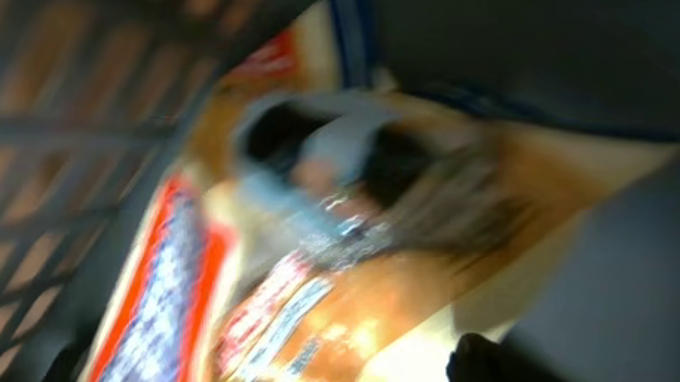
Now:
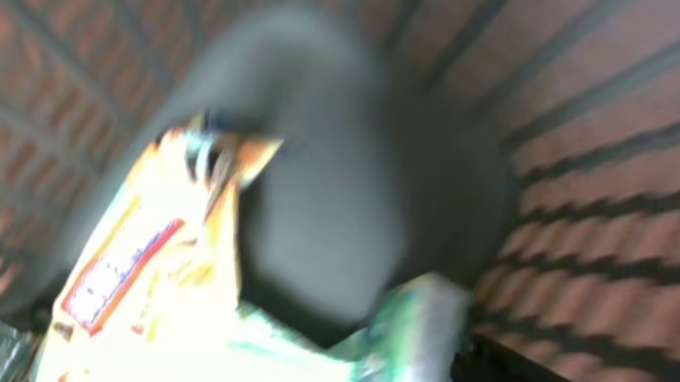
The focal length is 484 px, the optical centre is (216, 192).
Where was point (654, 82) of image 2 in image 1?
out of view
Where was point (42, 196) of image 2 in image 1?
[54, 213]
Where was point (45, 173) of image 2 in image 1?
[44, 183]
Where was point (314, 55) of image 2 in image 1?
out of view
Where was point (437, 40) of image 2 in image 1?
out of view
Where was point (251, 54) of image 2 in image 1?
out of view
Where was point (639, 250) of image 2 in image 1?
out of view
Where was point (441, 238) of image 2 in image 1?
out of view
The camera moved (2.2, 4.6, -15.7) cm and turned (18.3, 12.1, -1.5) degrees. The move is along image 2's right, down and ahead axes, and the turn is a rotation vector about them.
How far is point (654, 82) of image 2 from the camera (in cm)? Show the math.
Same point in image 1: out of view, so can't triangulate
Estimated depth ≈ 20.3 cm
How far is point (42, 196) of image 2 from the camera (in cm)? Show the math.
Same point in image 1: (54, 213)
Lens distortion: small
With the camera's turn undone = (54, 213) rotated by (-18.3, -12.1, 1.5) degrees = (-91, 381)
Parallax in y = 381 − 196 = 185 px
Pixels from centre = 381 − 192 = 189 px
Depth = (focal length × move down − pixels from centre × move ahead) / parallax = (484 × 4.6 − 189 × (-15.7)) / 185 = (2226.4 − (-2967.3)) / 185 = 5193.7 / 185 = 28.1 cm
